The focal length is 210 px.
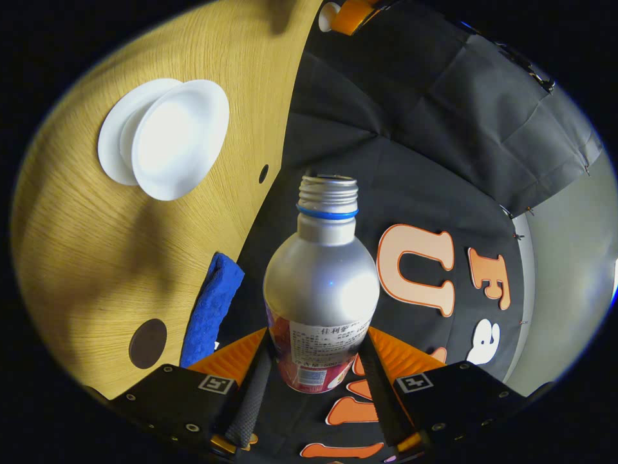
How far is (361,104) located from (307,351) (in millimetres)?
741

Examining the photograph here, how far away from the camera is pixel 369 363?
0.093 metres

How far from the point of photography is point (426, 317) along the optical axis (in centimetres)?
46.3

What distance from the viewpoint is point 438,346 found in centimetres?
42.2

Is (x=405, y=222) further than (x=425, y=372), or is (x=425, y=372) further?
(x=405, y=222)

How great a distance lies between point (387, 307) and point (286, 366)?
1.427 feet

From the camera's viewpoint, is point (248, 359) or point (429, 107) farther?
point (429, 107)

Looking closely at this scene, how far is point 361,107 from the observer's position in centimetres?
55.9

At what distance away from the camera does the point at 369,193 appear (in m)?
0.625

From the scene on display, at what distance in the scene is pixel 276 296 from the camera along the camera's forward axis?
8.7cm

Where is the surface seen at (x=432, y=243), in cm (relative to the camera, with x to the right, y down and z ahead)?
(39.7, 3.9, 57.5)

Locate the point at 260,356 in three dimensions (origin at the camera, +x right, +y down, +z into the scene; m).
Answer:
(-0.028, 0.078, 0.093)

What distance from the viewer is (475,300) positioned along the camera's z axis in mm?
510

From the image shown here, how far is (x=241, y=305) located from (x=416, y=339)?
18.93 inches

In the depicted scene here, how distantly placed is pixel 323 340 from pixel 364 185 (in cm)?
62.8

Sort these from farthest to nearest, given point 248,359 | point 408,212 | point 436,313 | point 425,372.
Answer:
point 408,212
point 436,313
point 248,359
point 425,372

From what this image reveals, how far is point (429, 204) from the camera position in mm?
652
